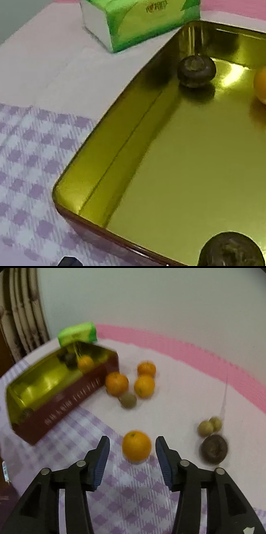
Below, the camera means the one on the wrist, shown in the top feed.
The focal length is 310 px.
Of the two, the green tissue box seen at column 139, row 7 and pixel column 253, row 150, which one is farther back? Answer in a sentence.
Between the green tissue box seen at column 139, row 7 and pixel column 253, row 150, the one lying at greater depth is the green tissue box seen at column 139, row 7.
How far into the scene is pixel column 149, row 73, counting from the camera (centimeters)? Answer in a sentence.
From the lens, pixel column 149, row 73 is about 26.9 centimeters away.
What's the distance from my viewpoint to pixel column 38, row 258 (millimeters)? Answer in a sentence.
The distance from the camera to pixel column 38, row 258 is 215 millimeters.
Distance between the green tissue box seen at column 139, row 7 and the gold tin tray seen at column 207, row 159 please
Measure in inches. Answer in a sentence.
The direct distance between the green tissue box seen at column 139, row 7 and the gold tin tray seen at column 207, row 159 works out to 8.0 inches.
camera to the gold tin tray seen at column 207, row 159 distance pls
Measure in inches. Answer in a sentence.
The estimated depth of the gold tin tray seen at column 207, row 159 from the camera is 9.7 inches.
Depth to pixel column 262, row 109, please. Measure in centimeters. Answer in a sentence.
Relative to the camera, pixel column 262, row 109 sits at a depth of 27.0 centimeters.
